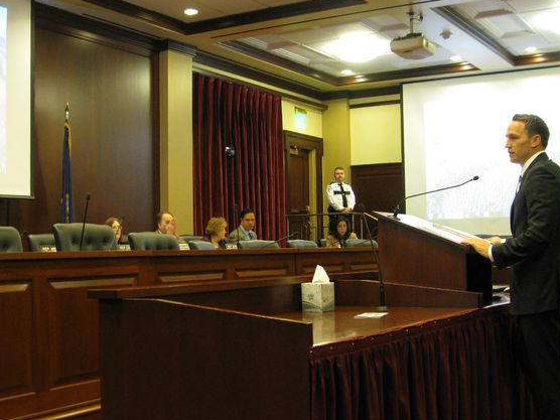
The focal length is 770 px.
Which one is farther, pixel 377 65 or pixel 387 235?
pixel 377 65

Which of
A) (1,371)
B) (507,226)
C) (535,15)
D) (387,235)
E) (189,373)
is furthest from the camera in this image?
(507,226)

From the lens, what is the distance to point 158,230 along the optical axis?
7.79 m

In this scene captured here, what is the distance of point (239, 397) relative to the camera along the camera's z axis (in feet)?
6.86

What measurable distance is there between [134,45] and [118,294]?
23.6 feet

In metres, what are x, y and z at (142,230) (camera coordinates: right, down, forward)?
(-1.64, 0.24, 9.16)

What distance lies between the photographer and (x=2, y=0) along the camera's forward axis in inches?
289

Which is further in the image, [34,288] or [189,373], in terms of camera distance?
[34,288]

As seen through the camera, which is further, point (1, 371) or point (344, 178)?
point (344, 178)

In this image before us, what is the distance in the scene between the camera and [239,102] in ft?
35.6

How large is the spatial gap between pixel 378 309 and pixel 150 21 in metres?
6.24

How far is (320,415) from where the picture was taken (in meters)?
1.99

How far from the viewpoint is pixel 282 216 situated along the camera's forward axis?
11.7 meters

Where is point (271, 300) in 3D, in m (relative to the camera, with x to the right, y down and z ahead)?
(-0.03, 0.36, 3.00)

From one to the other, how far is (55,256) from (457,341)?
5.59ft

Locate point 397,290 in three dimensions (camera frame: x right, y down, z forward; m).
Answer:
(0.52, 0.35, 3.36)

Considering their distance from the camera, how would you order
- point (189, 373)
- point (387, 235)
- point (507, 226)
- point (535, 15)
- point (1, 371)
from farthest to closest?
1. point (507, 226)
2. point (535, 15)
3. point (387, 235)
4. point (1, 371)
5. point (189, 373)

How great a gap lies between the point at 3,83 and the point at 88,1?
1.25m

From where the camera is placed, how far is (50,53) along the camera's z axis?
8085mm

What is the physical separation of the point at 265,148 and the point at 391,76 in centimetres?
241

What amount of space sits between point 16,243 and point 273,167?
7.51m

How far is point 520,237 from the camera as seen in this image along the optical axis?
3021 mm

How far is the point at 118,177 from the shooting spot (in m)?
8.86
